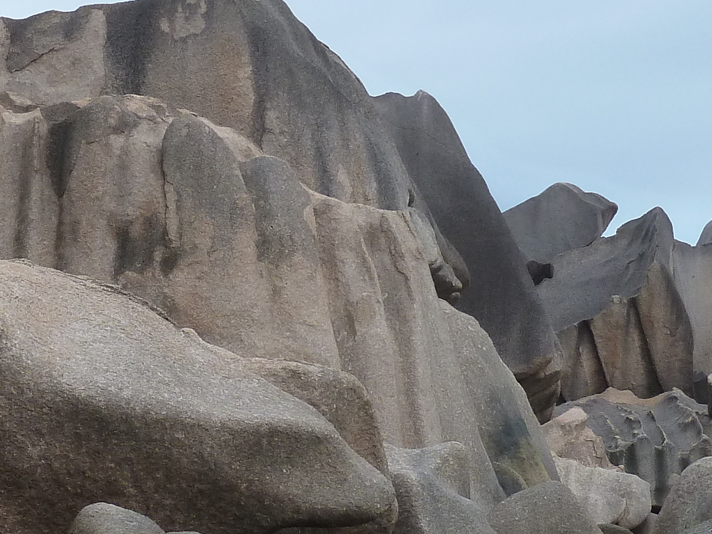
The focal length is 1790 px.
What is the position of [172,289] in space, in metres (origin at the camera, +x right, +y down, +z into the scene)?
(-0.89, 0.11, 8.75)

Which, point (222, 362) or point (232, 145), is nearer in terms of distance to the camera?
point (222, 362)

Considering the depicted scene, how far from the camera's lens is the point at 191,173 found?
29.4 ft

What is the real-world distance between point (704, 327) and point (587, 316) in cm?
337

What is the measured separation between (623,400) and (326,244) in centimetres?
1102

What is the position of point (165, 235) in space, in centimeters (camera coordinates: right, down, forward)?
(-94, -15, 885)

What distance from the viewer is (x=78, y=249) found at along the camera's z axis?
8932 mm

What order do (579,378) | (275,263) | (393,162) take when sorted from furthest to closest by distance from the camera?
1. (579,378)
2. (393,162)
3. (275,263)

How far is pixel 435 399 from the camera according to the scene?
9.76 meters

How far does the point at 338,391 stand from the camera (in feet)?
16.9

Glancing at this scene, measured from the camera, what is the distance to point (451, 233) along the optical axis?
53.6 ft

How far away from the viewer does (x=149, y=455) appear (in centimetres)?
401

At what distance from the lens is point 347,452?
4.39 meters

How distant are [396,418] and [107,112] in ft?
7.17

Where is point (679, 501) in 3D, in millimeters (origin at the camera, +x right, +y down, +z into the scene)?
(1492, 1080, 8368)

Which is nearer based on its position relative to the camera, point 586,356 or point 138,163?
point 138,163

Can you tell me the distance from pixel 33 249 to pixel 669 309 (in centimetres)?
1366

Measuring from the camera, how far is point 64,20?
11.2 m

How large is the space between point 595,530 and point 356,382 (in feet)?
6.68

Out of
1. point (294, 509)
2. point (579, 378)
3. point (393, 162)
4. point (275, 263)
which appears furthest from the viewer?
point (579, 378)

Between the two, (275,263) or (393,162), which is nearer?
(275,263)

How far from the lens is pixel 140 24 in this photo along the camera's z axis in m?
11.2

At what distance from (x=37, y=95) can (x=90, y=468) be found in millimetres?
7124
